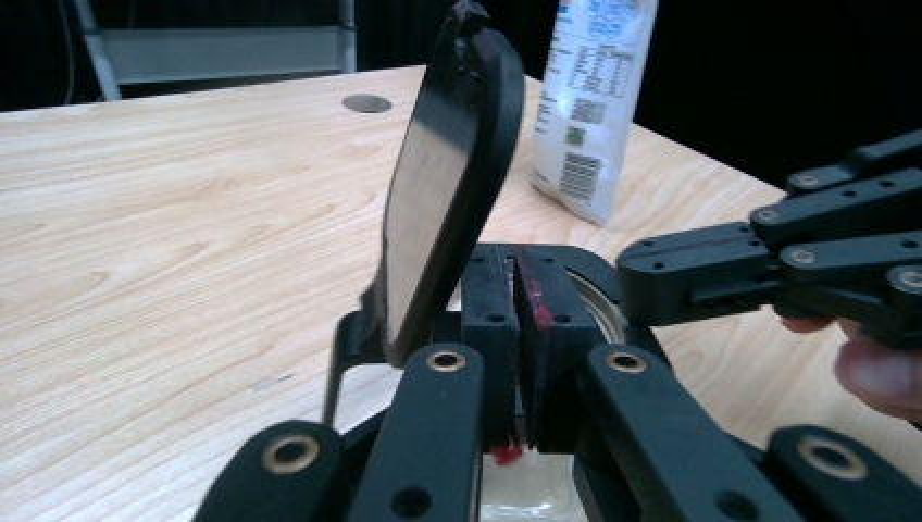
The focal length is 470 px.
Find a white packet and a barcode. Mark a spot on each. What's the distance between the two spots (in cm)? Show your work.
White packet: at (603, 27), depth ≈ 29.6 cm
Barcode: at (581, 166), depth ≈ 33.6 cm
Difference in the image plane ≈ 8.0 cm
Depth difference = 33.6 - 29.6 = 4.0 cm
Distance = sqrt(difference in the image plane^2 + depth difference^2) = sqrt(8.0^2 + 4.0^2) = 8.9 cm
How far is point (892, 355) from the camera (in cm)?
12.5
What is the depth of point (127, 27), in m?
1.314
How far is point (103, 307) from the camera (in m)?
0.230
